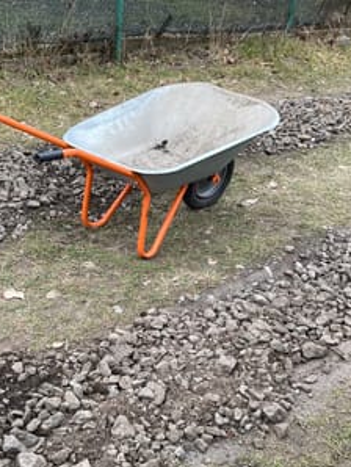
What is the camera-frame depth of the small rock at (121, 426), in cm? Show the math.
Edges: (110, 429), (135, 429)
Real span parallel to the image plane: about 8.8 cm
Apparent span = 135 - 110 = 25 px
Focal length: about 630 px
Depth = focal length * real span / apparent span = 630 * 8.8 / 25 = 221.8 cm
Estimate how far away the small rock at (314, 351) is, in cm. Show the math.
Edges: (301, 352), (328, 348)
Real span parallel to the image plane: about 11.7 cm
Apparent span = sqrt((328 - 301)^2 + (352 - 348)^2) = 27 px
Depth = focal length * real span / apparent span = 630 * 11.7 / 27 = 273.0 cm
